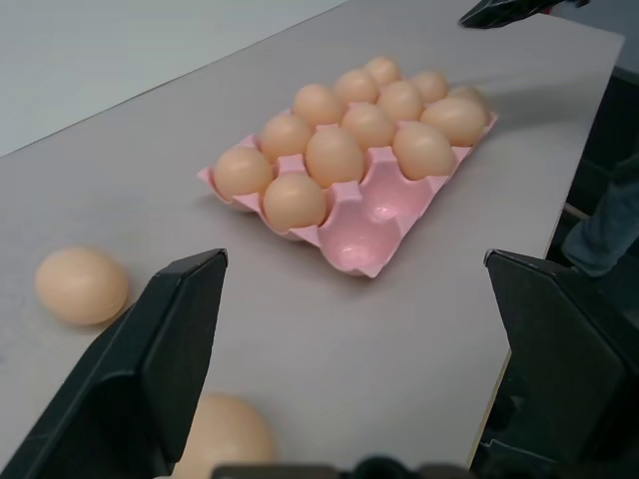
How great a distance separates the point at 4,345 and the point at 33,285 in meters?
0.037

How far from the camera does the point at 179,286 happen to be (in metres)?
0.075

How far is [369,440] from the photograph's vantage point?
0.575 feet

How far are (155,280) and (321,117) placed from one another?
0.764 feet

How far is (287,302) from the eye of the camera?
22.2 cm

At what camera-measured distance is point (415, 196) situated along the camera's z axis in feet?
0.844

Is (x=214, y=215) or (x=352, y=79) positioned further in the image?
(x=352, y=79)

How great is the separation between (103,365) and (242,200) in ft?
0.592

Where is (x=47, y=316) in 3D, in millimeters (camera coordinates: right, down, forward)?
(-145, 41, 208)

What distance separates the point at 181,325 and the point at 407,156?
22.1 cm

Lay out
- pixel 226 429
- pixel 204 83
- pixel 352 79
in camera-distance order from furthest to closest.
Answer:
pixel 204 83 → pixel 352 79 → pixel 226 429

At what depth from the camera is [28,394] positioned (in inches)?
7.11

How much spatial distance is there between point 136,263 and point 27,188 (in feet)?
0.379

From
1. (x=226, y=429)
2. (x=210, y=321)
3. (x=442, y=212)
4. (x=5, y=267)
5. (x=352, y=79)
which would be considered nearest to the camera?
(x=210, y=321)

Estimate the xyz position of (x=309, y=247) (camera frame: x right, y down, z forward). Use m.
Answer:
(-0.006, 0.004, 0.250)

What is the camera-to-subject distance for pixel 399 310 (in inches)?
8.71

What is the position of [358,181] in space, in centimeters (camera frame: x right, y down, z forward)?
(2.6, -3.9, 25.5)

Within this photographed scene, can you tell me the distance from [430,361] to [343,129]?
0.167m

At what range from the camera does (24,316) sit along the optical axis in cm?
20.7

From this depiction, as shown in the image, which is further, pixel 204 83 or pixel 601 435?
pixel 204 83

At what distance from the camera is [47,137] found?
314 millimetres

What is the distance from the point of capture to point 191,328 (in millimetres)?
77

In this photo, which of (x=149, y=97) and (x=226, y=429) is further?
(x=149, y=97)
